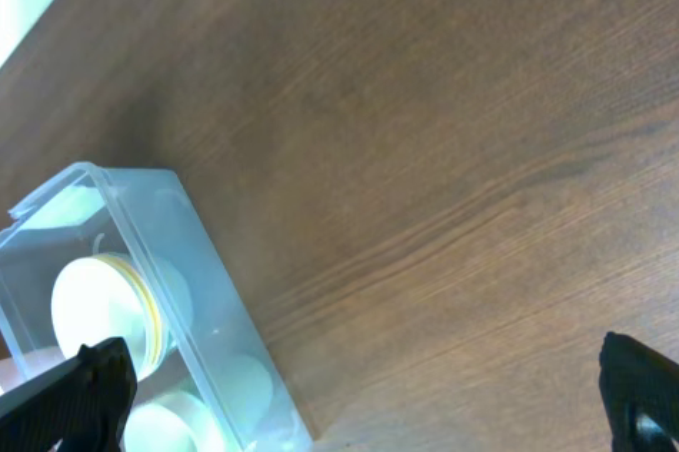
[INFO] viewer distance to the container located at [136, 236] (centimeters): 35
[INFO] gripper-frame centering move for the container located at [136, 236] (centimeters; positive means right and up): [-17, -11]
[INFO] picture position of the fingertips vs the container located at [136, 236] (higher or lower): lower
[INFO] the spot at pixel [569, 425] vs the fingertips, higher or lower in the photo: lower
